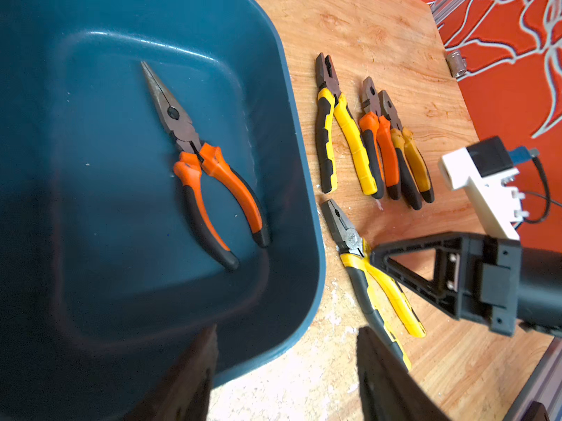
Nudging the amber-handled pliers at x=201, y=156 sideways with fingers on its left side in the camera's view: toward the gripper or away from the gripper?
toward the gripper

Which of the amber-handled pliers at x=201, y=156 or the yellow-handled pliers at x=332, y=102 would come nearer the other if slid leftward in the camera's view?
the yellow-handled pliers

